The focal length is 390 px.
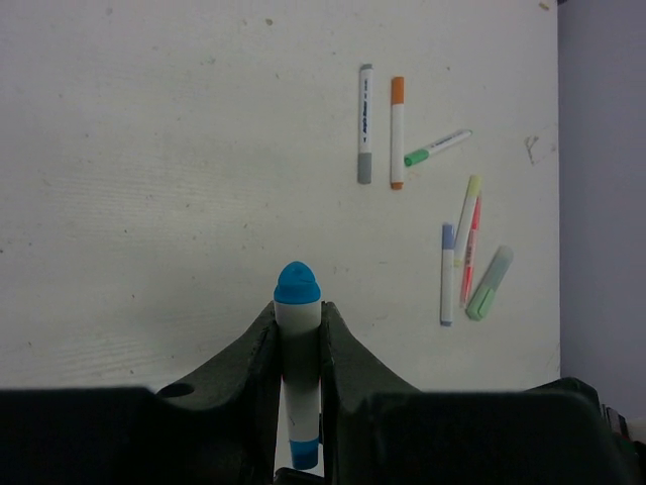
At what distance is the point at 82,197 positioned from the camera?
0.871 feet

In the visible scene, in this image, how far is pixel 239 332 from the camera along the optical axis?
0.330 meters

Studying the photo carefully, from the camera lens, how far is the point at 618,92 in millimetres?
630

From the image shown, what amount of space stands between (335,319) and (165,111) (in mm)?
248

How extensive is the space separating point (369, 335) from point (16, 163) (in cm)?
32.6

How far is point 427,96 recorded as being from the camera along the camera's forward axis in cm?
46.3

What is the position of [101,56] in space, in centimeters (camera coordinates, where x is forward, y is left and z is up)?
(27.2, 15.9, 13.2)

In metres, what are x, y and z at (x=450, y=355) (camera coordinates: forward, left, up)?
(0.485, -0.150, -0.135)

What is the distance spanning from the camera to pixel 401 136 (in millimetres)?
433

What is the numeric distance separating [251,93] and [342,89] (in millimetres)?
101

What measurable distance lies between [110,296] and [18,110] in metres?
0.131

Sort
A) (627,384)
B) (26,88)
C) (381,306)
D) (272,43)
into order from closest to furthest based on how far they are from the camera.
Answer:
(26,88) → (272,43) → (381,306) → (627,384)

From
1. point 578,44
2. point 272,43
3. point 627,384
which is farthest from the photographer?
point 578,44

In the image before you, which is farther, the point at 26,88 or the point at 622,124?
the point at 622,124

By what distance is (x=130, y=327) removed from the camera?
28.2cm

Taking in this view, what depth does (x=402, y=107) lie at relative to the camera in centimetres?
43.2

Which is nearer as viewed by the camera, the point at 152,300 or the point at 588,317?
the point at 152,300

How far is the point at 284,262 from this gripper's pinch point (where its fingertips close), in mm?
209

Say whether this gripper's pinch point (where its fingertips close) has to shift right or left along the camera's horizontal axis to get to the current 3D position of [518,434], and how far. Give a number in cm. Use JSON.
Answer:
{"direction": "right", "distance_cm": 2.4}

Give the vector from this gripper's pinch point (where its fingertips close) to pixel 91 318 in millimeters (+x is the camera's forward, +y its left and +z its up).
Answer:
(120, 156, -26)

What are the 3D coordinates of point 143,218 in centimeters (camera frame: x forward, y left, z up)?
(28.8, 13.6, 2.0)

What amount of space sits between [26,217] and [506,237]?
0.541 m

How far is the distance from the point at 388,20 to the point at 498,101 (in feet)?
0.702

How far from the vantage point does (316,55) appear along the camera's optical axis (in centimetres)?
37.5

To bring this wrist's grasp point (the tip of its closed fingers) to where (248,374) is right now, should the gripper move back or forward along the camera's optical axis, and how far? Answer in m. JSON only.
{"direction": "back", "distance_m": 0.065}

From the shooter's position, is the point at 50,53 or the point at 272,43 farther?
the point at 272,43

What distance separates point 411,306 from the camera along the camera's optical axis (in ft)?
1.461
